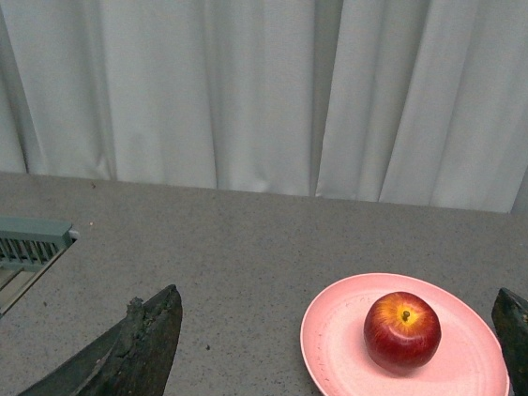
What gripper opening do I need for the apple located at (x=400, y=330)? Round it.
8cm
